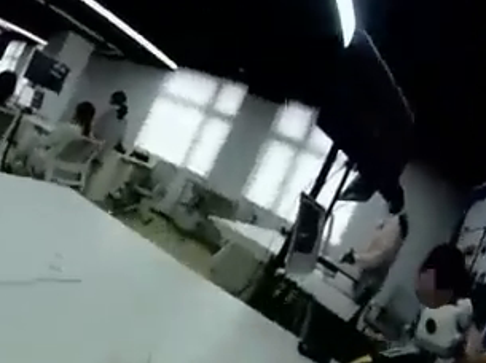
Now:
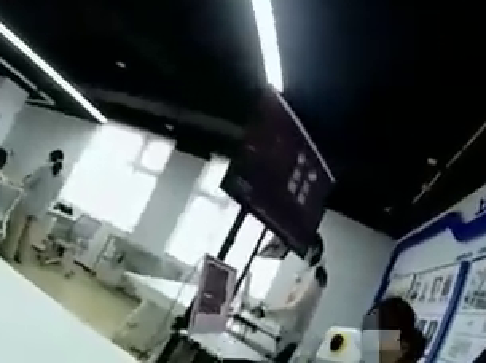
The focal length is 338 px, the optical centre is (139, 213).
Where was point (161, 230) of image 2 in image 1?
[237, 174]
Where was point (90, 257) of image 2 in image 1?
[167, 203]
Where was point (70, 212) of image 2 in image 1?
[147, 160]
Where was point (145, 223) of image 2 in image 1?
[221, 168]
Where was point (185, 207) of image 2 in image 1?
[261, 152]
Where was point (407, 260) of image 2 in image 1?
[479, 212]
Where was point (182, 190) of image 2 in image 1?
[257, 134]
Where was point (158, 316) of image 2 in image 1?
[245, 258]
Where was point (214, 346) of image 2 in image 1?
[308, 285]
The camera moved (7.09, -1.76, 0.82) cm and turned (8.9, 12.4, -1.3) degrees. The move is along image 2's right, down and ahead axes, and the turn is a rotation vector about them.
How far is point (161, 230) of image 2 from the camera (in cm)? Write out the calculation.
In image 1: (237, 174)
Lens distortion: small
With the camera's turn undone = (237, 174) rotated by (-8.9, -12.4, 1.3) degrees = (161, 229)
Parallax in y = 229 − 230 = -1 px, too small to triangulate
Estimated depth ≈ 517.8 cm
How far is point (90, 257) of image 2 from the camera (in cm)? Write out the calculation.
In image 1: (167, 203)
Lens distortion: small
With the camera's turn undone = (167, 203) rotated by (-8.9, -12.4, 1.3) degrees = (93, 256)
Parallax in x = 93 − 90 = 3 px, too small to triangulate
Estimated depth ≈ 521.0 cm
